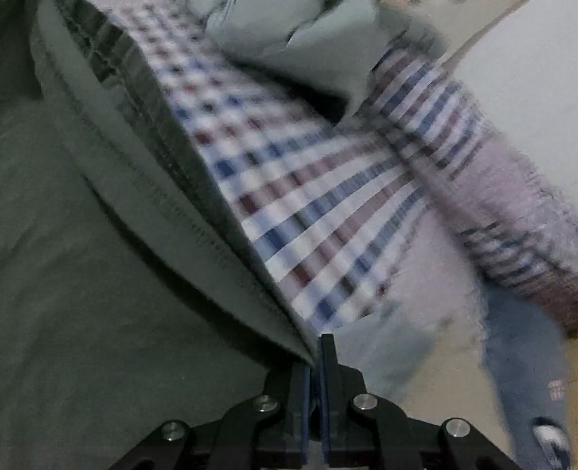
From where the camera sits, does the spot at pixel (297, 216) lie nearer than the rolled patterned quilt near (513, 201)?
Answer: Yes.
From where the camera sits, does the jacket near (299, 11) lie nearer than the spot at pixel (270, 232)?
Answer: No.
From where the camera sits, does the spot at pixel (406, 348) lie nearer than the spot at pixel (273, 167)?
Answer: Yes.
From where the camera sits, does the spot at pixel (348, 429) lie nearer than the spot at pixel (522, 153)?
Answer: Yes.
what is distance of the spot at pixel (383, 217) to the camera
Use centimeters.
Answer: 49.6
